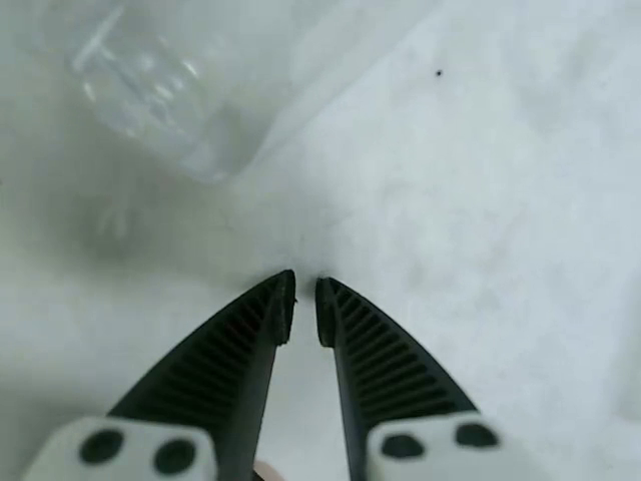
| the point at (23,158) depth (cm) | 12.3 |
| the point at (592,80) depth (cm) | 11.0 |
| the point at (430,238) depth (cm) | 13.1 |
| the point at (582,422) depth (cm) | 16.1 |
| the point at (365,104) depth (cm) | 11.5 |
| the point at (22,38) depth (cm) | 10.9 |
